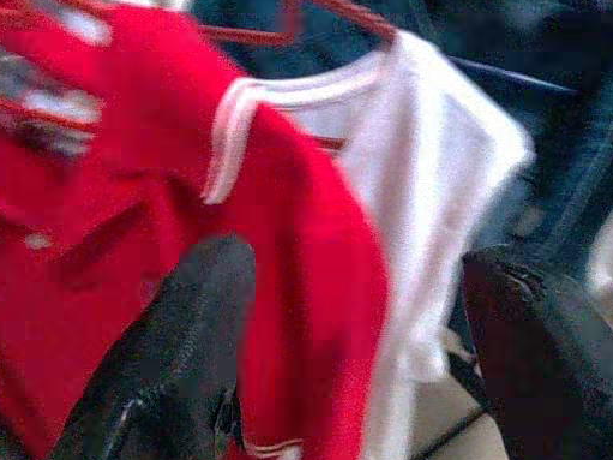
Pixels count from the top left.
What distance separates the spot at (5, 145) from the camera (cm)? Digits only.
24
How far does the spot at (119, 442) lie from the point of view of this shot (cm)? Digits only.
6
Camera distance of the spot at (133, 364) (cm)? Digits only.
6
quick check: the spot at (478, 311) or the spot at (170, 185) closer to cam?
spot at (478, 311)
